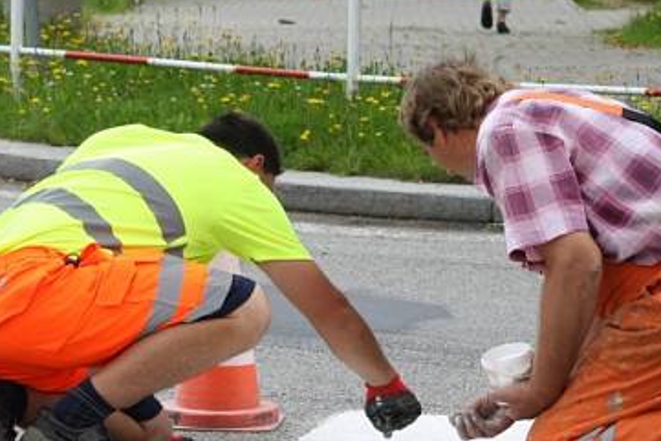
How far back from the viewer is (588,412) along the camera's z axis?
613cm

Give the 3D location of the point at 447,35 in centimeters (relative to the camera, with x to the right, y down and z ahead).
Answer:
(87, -138, 1824)

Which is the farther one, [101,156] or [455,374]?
[455,374]

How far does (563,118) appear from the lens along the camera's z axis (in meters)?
5.98

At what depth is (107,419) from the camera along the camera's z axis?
6.18 metres

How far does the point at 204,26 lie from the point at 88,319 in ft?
44.3

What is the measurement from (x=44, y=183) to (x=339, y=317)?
863 mm

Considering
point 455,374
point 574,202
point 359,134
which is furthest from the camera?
point 359,134

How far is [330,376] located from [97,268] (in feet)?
5.83

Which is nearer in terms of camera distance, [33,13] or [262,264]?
[262,264]

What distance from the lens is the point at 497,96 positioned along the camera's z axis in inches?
240

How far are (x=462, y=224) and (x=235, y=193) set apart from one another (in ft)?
16.2

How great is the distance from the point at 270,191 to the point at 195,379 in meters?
0.84

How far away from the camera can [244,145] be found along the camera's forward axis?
629 cm

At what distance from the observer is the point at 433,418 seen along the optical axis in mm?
7080

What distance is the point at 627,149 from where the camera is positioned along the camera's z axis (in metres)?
6.00

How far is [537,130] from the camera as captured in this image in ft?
19.5

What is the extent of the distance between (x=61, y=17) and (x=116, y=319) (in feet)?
40.6

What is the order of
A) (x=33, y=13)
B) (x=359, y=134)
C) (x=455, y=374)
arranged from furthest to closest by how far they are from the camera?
(x=33, y=13)
(x=359, y=134)
(x=455, y=374)

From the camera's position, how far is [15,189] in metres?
12.0

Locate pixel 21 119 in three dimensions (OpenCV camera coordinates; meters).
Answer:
(-1.62, -0.53, 12.82)

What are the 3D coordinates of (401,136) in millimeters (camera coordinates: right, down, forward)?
(349, -411, 11933)

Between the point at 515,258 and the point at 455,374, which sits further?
the point at 455,374
